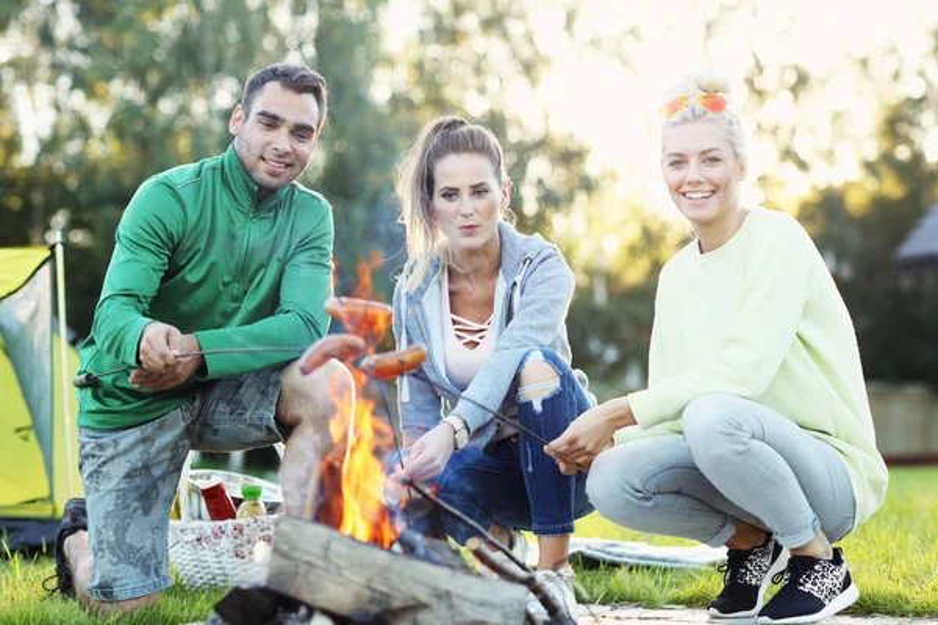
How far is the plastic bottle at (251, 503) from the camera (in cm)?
416.0
